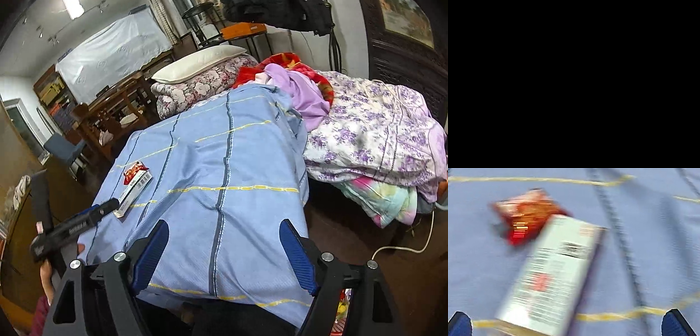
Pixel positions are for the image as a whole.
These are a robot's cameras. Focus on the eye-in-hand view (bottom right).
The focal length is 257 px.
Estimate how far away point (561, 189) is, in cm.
26.0
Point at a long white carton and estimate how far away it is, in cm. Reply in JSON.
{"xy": [550, 286], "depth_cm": 15.5}
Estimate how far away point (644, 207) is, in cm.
25.8
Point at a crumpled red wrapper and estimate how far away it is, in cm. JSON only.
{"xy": [525, 217], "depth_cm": 19.2}
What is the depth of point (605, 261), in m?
0.205
